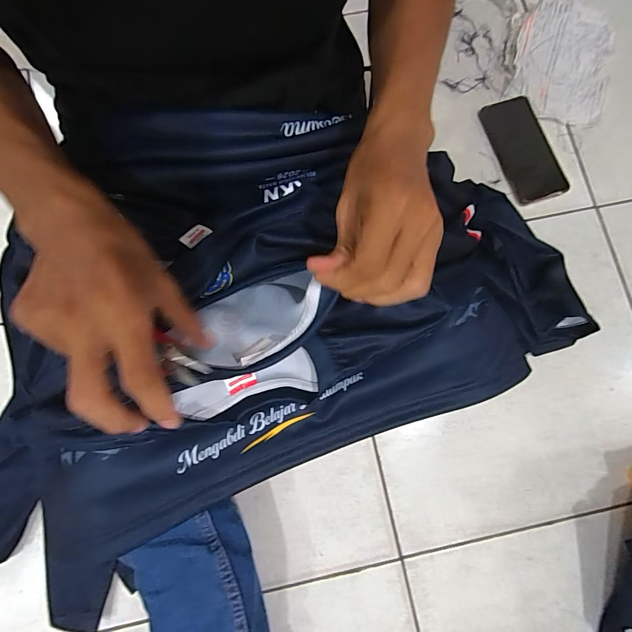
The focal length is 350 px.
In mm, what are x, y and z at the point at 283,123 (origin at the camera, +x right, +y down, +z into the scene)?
(-32, -187, 343)

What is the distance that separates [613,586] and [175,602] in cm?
48.8

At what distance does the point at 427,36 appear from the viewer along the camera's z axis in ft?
0.92

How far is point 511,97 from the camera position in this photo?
1.741 ft

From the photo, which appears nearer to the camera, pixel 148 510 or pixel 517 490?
pixel 148 510

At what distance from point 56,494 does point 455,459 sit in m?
0.51

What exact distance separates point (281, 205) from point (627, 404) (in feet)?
1.67

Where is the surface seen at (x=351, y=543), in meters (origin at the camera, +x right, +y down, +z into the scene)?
(0.044, 0.283, 0.440)

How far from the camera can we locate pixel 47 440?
17.51 inches

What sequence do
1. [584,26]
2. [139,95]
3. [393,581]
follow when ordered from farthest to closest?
[584,26], [393,581], [139,95]

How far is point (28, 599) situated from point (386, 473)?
462mm

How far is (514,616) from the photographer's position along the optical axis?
422 millimetres

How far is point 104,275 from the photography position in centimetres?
21.9

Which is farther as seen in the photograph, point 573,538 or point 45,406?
point 573,538

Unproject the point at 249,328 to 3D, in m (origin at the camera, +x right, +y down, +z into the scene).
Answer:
(-0.059, 0.011, 0.315)

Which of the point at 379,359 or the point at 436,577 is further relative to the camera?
the point at 436,577

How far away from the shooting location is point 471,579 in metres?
0.43

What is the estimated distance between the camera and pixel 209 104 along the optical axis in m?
0.35

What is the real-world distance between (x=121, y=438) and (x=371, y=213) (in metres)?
0.27

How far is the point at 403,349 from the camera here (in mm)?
354

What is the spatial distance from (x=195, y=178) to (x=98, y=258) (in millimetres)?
165

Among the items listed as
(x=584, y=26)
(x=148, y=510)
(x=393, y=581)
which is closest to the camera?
(x=148, y=510)

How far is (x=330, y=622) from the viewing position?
424 mm
